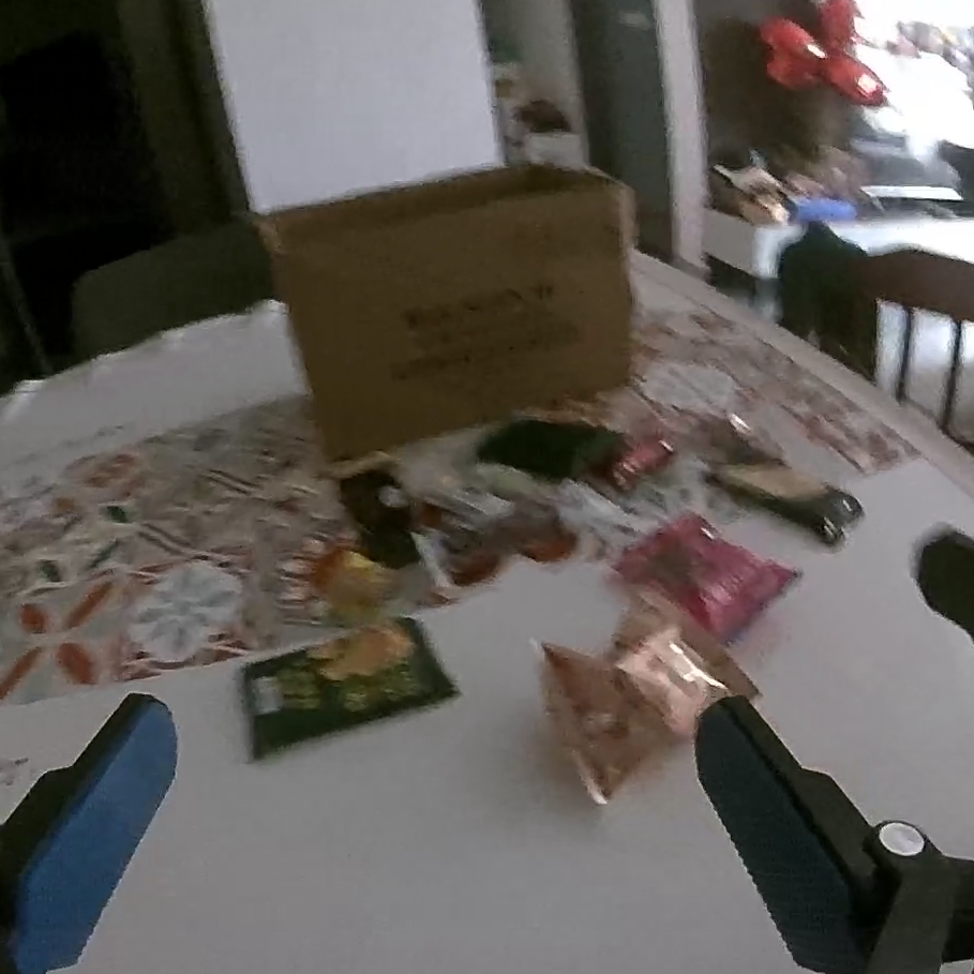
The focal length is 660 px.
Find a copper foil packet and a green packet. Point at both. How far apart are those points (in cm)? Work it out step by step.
Copper foil packet: at (630, 701), depth ≈ 22.4 cm
Green packet: at (346, 685), depth ≈ 27.8 cm
Offset across the image ≈ 10.9 cm
Depth offset = 27.8 − 22.4 = 5.4 cm
Total distance = √(offset across the image² + depth offset²) = √(10.9² + 5.4²) = 12.2 cm
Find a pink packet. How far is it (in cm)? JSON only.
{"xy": [705, 578], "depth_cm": 27.8}
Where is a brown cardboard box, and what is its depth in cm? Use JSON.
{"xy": [464, 315], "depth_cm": 40.1}
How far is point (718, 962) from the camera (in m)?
0.166
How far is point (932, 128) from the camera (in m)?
2.133
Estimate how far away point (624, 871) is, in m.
0.201
